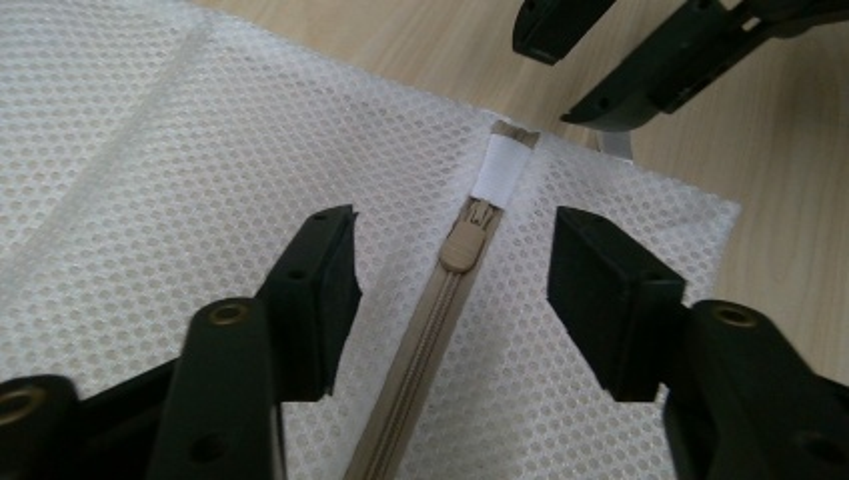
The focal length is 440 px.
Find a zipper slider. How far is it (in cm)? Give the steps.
Position in the image: (461, 251)
Edges: (453, 229), (484, 244)
Size in pixels = sqrt((484 - 453)^2 + (244 - 229)^2) = 34 px
Physical size: about 1.1 cm
Distance = focal length * physical size / size in pixels = 440 * 1.1 / 34 = 14.2 cm
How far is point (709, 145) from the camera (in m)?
0.167
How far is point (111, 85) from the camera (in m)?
0.145
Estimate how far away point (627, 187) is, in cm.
15.4
